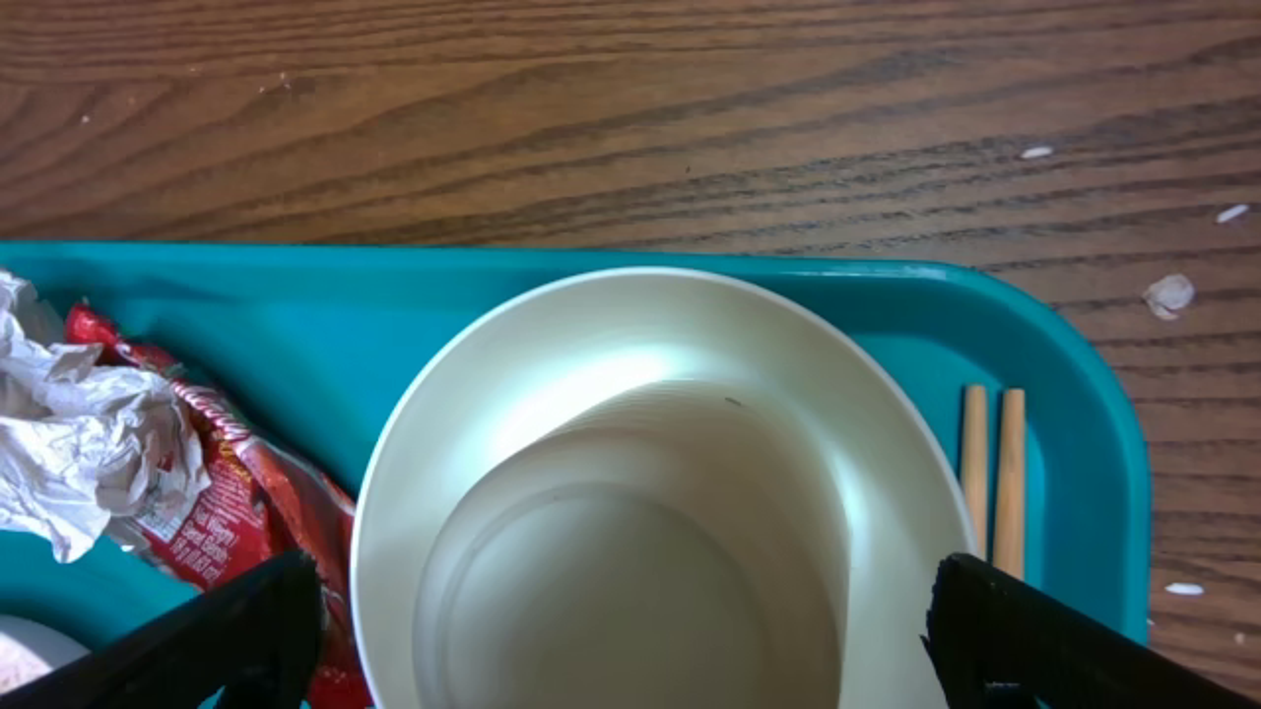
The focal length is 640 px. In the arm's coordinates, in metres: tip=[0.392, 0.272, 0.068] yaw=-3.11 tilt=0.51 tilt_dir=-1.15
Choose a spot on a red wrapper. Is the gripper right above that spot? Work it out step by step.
Red wrapper: at (272, 509)
Spot straight below the gripper: (684, 497)
Gap right in the picture ≈ -0.105 m
Gap up in the picture ≈ -0.004 m
Picture right, in the arm's axes = (cos(yaw), sin(yaw)) = (cos(-3.11), sin(-3.11)) = (-1.000, -0.032)
Picture up, in the arm's axes = (-sin(yaw), cos(yaw)) = (0.032, -1.000)
Move = gap right × picture right + gap up × picture up = -0.105 × (-1.000, -0.032) + (-0.004) × (0.032, -1.000) = (0.105, 0.007) m
Target = tip + move = (0.392, 0.272) + (0.105, 0.007) = (0.497, 0.279) m
Distance to move = √(0.105² + 0.007²) = 0.105 m
Lined up (within 0.02 m)? 0.105 ≥ 0.02, so no
